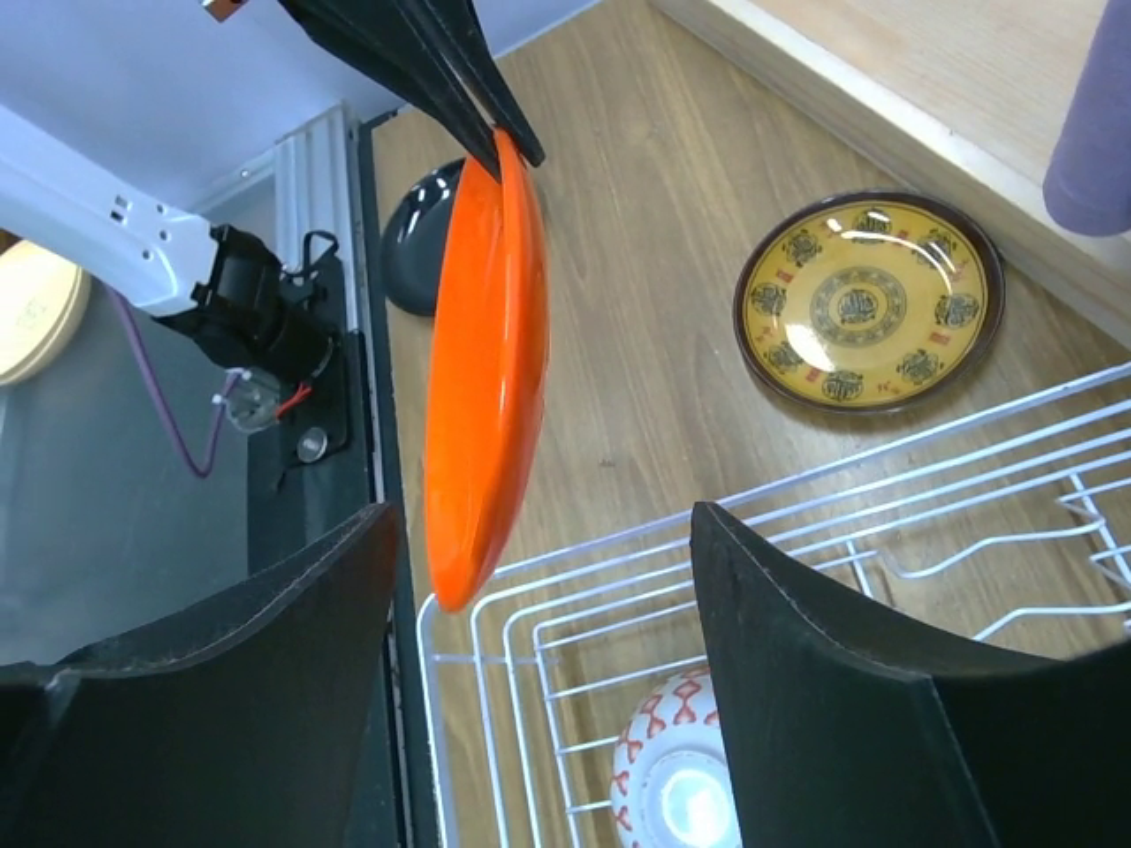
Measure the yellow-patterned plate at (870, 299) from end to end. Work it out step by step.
Real size: about 14.9 cm
Edges: (736, 301), (1002, 301)
Apparent size = 1002 - 736 = 266 px
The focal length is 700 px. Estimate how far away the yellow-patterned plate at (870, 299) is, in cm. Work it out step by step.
Depth = focal length * real size / apparent size = 700 * 14.9 / 266 = 39.2 cm
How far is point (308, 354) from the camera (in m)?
0.574
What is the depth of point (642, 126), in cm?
54.6
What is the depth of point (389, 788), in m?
0.457
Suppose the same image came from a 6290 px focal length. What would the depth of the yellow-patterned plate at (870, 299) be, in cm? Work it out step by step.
Depth = focal length * real size / apparent size = 6290 * 14.9 / 266 = 352.3 cm
